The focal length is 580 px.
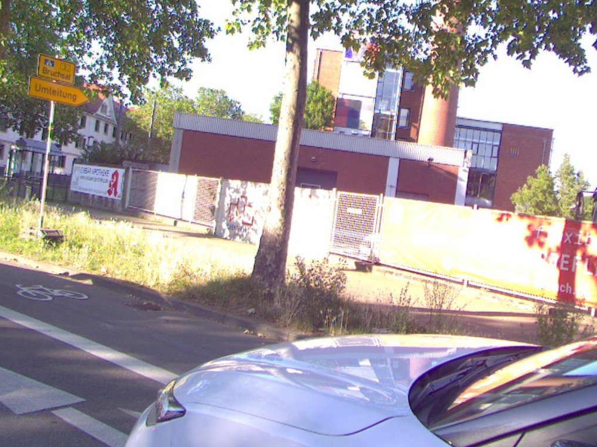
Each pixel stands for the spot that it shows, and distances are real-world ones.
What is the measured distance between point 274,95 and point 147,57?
121 ft

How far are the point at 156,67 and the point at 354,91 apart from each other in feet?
115

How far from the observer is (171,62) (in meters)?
19.9

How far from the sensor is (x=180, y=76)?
18.3 m

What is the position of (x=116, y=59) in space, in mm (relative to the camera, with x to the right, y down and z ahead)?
(-6349, -5531, 20510)

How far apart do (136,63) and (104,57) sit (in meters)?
1.71

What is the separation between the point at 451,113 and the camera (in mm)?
53990

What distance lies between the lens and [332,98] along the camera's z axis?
53002mm

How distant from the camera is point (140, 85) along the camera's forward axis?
63.2 feet

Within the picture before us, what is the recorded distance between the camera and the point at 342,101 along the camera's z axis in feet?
177

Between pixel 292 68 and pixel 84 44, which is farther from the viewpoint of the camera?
pixel 84 44

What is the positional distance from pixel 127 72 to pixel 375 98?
36.1 meters

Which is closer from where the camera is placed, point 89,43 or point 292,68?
point 292,68

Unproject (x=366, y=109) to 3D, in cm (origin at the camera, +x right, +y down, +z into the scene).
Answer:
(640, -1021, 5389)

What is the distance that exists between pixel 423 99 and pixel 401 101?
7319 mm

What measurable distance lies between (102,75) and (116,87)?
27.0 inches

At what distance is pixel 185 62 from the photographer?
1836 cm

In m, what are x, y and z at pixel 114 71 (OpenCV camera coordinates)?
(-6.35, -5.08, 20.30)

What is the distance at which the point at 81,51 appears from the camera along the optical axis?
851 inches

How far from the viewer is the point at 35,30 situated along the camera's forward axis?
858 inches
